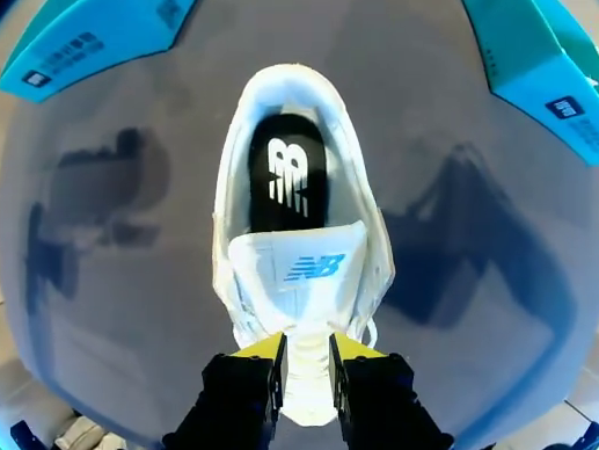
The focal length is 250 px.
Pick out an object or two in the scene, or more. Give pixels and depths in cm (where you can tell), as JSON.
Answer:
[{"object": "dark insole", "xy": [284, 173], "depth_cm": 17.6}, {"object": "tongue", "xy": [304, 263]}]

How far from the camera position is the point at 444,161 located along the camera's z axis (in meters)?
0.216

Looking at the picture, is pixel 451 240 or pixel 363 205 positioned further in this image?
pixel 451 240

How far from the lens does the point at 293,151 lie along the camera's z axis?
175 mm

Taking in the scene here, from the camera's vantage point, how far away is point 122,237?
22.0 cm

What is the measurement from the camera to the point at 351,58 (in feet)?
0.699

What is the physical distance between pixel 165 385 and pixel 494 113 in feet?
1.796

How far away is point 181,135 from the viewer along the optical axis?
216mm

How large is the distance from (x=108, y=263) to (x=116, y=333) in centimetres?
9.2

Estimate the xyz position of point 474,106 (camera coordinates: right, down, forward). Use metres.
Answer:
(0.208, -0.150, 0.213)

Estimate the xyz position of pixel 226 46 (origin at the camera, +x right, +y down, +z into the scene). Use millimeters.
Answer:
(-83, -202, 213)

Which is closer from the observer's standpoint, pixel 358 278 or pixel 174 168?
pixel 358 278

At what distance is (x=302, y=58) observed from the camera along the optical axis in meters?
0.213

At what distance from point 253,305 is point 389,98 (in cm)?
22.9

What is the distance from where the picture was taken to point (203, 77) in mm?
214

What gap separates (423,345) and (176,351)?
28.0 cm

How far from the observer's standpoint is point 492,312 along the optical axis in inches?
8.73

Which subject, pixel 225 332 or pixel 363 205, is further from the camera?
pixel 225 332
